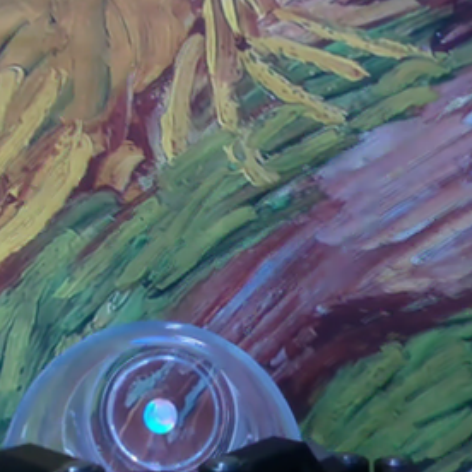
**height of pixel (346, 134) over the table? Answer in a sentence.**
It's 0.000 metres up.

